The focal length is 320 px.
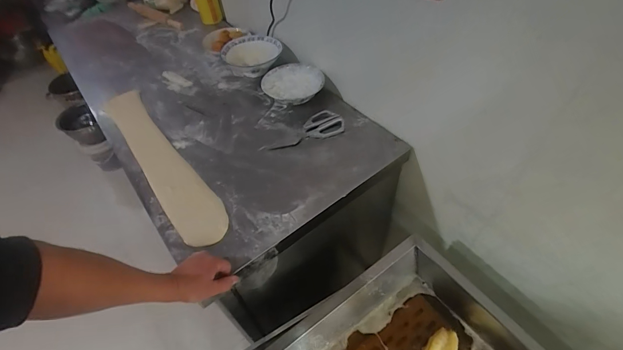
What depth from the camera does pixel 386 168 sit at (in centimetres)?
78.5

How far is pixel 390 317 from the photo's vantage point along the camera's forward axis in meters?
0.72

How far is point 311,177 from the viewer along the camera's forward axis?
0.77m

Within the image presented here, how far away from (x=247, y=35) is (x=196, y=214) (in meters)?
0.66

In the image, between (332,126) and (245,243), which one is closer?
(245,243)

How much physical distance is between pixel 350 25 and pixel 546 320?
3.254ft

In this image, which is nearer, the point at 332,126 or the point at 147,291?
the point at 147,291

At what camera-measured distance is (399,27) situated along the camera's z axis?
3.653 feet

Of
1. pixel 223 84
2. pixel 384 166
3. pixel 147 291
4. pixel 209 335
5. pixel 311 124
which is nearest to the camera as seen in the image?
pixel 147 291

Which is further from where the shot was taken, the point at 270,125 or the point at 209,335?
the point at 209,335

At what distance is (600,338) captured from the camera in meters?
0.66

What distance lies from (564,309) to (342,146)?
60.2cm

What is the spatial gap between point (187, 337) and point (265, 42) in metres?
1.23

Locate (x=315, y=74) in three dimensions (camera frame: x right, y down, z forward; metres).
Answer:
(0.013, -0.294, 0.949)

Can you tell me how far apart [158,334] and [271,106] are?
1.11 meters

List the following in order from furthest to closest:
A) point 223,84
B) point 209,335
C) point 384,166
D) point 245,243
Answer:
point 209,335
point 223,84
point 384,166
point 245,243

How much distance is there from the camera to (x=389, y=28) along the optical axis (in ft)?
3.66

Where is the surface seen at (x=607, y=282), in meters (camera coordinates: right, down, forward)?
(0.539, 0.196, 0.590)

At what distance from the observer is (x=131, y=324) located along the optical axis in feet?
4.44

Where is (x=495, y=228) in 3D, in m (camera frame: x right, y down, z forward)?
(0.420, 0.123, 0.743)

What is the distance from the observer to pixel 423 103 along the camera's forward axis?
4.338 ft

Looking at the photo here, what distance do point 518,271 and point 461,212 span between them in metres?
0.18

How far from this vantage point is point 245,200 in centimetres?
72.7
